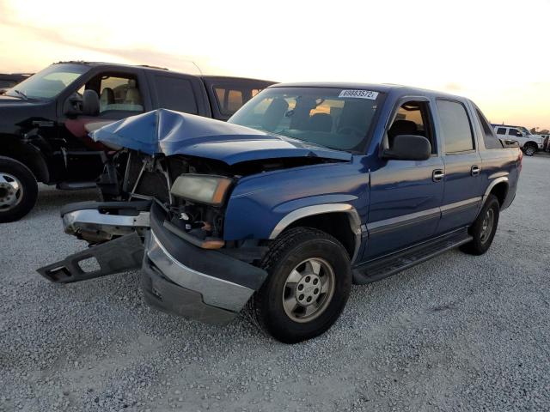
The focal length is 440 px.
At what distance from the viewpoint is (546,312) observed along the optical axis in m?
3.74

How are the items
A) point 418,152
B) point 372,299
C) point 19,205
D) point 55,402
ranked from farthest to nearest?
point 19,205
point 372,299
point 418,152
point 55,402

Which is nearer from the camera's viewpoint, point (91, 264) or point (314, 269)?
point (314, 269)

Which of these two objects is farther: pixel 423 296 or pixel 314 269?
pixel 423 296

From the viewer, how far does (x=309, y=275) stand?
2877 mm

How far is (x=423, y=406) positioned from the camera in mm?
2428

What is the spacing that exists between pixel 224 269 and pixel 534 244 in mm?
4999

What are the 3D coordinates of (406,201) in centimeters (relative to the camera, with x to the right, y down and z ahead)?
(106, -4, 355)

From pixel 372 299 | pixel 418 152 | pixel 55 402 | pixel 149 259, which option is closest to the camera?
pixel 55 402

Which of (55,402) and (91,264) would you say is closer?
(55,402)

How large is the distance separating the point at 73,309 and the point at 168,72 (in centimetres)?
432

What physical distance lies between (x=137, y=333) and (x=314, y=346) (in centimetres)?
119

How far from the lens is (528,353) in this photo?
9.97 ft

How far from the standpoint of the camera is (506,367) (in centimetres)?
284

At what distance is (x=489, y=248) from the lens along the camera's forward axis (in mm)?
5477

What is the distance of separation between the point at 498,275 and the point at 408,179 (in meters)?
1.88

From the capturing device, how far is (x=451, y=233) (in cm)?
455

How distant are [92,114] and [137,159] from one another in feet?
8.57

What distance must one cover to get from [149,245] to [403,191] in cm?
200

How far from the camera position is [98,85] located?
19.7 ft

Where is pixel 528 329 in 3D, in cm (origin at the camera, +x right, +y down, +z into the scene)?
(196, 96, 340)

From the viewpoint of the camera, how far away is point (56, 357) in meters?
2.62

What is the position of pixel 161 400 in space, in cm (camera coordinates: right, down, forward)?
(-61, 104, 233)
